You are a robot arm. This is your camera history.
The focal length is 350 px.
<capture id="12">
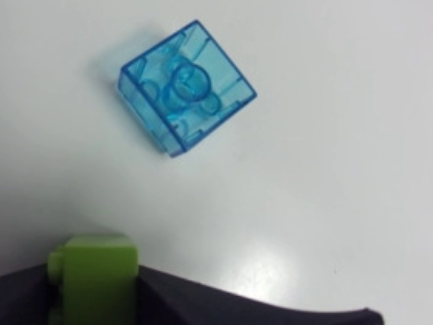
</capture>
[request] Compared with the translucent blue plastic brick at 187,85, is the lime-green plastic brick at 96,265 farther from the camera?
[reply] no
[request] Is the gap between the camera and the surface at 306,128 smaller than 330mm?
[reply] yes
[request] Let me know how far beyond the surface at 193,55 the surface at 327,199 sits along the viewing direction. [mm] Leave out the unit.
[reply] 34
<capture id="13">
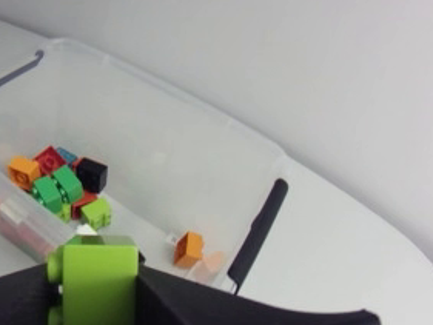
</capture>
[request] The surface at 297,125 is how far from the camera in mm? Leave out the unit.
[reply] 589
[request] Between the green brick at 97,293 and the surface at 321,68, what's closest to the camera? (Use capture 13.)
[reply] green brick at 97,293
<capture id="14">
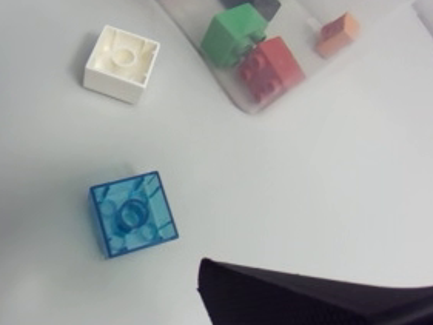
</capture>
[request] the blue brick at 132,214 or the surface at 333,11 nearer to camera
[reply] surface at 333,11
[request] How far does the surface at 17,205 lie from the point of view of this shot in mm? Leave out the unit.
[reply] 144
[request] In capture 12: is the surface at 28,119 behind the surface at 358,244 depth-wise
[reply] no
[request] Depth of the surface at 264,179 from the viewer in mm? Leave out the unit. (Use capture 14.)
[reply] 204
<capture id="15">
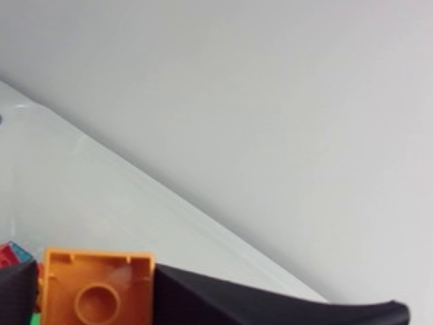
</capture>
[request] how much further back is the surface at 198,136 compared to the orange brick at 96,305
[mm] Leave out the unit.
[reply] 405
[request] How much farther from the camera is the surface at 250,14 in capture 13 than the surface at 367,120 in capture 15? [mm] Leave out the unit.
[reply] 103
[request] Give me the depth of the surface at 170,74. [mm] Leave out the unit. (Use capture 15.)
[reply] 478
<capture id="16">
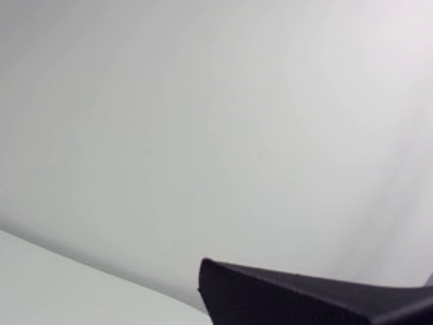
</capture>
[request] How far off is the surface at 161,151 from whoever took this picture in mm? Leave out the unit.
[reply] 582
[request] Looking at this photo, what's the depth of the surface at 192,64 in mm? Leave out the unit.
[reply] 546
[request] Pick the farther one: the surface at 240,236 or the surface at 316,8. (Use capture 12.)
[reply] surface at 316,8
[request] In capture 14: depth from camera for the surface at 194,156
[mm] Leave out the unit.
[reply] 191
